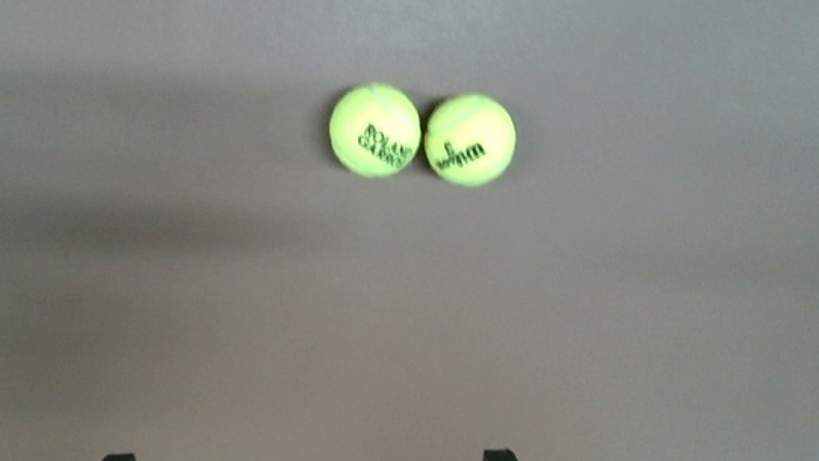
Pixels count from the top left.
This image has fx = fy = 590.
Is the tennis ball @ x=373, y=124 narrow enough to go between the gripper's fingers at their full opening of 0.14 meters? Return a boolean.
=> true
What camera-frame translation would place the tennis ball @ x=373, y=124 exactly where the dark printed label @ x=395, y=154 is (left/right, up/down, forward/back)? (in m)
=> right by 0.02 meters, then down by 0.02 meters, then forward by 0.01 meters
